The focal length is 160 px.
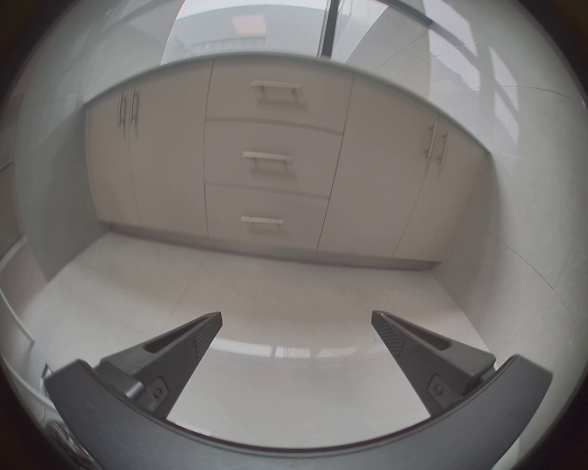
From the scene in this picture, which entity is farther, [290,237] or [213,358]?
[290,237]

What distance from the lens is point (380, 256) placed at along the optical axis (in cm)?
67.7

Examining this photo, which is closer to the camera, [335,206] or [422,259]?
[335,206]

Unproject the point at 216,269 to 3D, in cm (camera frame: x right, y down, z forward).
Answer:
(-32.1, 14.1, 60.5)

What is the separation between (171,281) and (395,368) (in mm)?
811

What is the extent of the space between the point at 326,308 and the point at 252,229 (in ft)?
1.306

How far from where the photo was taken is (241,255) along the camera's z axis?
28.00 inches

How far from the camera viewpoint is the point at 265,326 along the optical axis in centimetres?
43.5

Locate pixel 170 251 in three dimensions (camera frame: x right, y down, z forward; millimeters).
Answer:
(-589, 77, 634)

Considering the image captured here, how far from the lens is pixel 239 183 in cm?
50.9

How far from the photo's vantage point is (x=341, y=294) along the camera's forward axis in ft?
1.960

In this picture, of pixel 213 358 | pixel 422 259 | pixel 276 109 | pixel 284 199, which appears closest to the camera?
pixel 213 358

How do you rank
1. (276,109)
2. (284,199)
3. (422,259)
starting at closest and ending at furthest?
(276,109), (284,199), (422,259)

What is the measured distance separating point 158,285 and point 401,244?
101.9 cm

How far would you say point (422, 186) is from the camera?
1.689ft

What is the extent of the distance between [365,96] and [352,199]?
13.94 inches

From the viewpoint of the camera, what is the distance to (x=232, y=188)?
0.515 meters

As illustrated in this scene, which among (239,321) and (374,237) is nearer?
(239,321)

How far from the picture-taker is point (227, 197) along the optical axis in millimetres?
531

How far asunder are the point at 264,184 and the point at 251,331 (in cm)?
46.1

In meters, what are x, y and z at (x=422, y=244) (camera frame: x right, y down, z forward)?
(0.635, 0.047, 0.652)

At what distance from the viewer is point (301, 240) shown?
2.042 feet

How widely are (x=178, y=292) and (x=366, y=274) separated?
81.2cm
